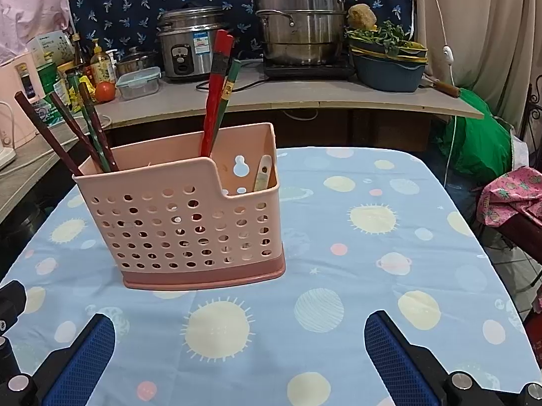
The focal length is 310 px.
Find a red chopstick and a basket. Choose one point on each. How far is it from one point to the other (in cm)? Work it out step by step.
Red chopstick: at (222, 50), depth ≈ 22.7 cm
Basket: at (175, 223), depth ≈ 27.4 cm
Gap across the image ≈ 15.0 cm
Depth gap = 27.4 − 22.7 = 4.7 cm
Distance = √(gap across the image² + depth gap²) = √(15.0² + 4.7²) = 15.7 cm
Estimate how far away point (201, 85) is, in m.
0.886
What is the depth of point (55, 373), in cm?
6.3
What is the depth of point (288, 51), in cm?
80.1
